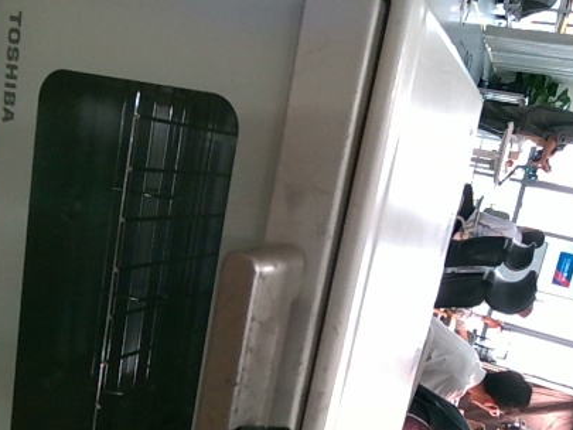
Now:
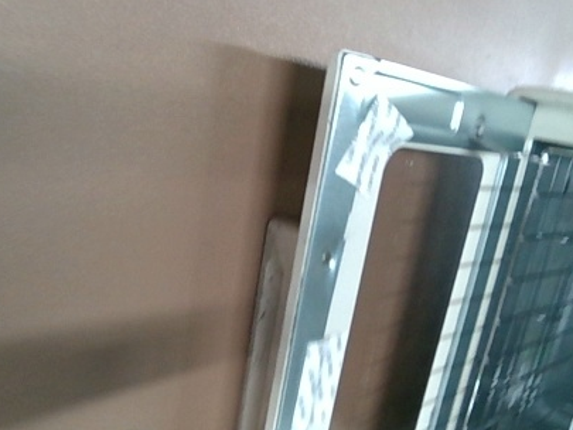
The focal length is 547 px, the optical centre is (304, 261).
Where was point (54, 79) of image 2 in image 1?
out of view
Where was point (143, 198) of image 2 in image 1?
out of view
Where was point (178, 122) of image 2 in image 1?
out of view
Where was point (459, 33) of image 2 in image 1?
out of view
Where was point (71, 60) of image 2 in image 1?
out of view
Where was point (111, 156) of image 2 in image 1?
out of view
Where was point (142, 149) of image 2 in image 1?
out of view
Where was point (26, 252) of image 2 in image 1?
out of view
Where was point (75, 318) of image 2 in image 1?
out of view
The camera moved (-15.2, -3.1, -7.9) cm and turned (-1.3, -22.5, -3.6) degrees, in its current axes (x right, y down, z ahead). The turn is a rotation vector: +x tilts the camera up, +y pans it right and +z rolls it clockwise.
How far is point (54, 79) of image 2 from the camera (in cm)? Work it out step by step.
In image 1: out of view, so can't triangulate
Depth: about 17.1 cm
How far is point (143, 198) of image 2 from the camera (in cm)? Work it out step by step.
In image 1: out of view, so can't triangulate
Depth: about 20.6 cm
